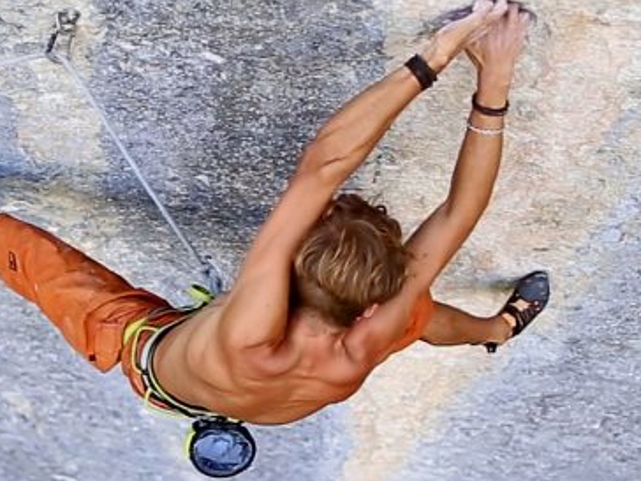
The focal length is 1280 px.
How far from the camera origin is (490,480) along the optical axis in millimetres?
3617

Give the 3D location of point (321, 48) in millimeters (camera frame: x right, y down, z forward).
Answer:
(0, -297, 1993)

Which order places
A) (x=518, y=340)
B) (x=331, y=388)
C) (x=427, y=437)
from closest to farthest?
(x=331, y=388) → (x=518, y=340) → (x=427, y=437)

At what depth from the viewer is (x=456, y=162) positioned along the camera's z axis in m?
2.06

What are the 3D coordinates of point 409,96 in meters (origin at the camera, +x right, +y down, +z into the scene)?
(0.12, -0.20, 1.82)

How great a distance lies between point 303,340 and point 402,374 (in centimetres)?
111

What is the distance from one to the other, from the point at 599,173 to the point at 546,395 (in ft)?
3.12

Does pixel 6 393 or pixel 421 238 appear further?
pixel 6 393

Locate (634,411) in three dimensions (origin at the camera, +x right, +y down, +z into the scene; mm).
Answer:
(729, 398, 3011)

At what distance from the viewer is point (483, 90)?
6.25 ft

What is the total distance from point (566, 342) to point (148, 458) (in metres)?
1.56

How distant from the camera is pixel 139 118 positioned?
2220 millimetres

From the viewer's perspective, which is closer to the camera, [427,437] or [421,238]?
[421,238]

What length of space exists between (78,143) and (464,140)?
73 centimetres

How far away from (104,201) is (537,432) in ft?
4.36

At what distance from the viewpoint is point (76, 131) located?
2.29m

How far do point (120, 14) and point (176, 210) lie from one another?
23.0 inches

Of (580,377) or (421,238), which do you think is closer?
(421,238)

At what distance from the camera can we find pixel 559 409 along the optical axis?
308cm

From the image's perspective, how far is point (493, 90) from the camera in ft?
6.23

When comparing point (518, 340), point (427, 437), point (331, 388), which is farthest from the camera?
point (427, 437)

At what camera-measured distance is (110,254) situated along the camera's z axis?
269 centimetres

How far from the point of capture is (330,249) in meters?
1.88
